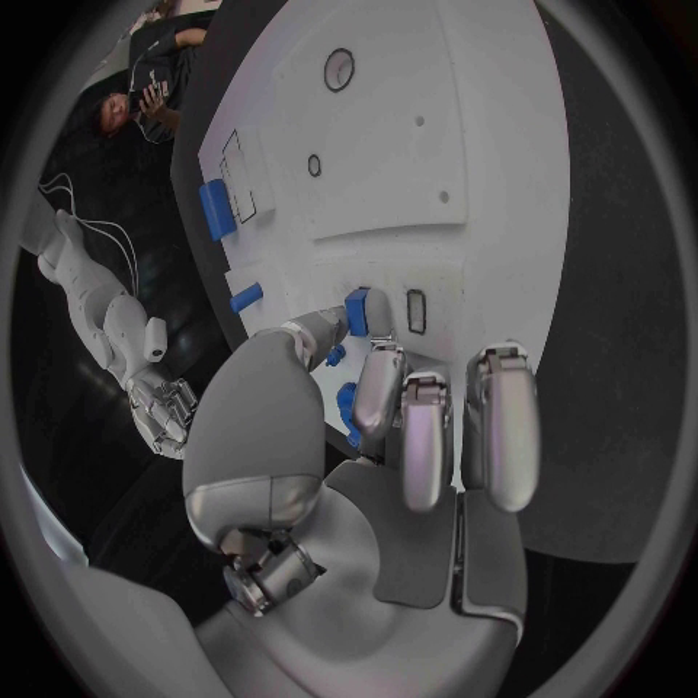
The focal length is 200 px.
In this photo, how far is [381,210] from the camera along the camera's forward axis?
9.7 cm

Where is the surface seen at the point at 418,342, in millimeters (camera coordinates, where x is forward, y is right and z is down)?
(124, 43, -4)

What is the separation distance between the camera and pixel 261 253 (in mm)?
201

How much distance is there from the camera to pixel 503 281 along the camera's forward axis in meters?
0.080

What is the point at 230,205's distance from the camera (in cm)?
19.0

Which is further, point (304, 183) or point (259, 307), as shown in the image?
point (259, 307)

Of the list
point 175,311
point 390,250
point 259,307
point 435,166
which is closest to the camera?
point 435,166

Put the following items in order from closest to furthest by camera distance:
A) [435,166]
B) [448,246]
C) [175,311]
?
[435,166]
[448,246]
[175,311]

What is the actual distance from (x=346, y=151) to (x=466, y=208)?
0.069 m

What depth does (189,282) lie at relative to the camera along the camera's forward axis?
73.7 cm

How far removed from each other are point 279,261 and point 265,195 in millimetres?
55

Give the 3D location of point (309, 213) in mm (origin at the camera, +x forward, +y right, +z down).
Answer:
(128, -30, -79)

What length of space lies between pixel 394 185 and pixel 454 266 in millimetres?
45

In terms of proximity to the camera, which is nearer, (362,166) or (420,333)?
(362,166)

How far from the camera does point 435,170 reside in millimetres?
72

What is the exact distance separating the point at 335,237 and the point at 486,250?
0.324 ft

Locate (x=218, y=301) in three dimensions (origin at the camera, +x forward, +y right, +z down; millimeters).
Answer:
(401, -310, -91)

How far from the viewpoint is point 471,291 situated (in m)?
0.094

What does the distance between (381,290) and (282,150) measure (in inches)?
4.70

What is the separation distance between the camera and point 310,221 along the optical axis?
13.1cm

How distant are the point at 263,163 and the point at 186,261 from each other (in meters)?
0.897

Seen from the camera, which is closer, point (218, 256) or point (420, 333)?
point (420, 333)

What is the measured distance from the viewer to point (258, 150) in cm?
12.8
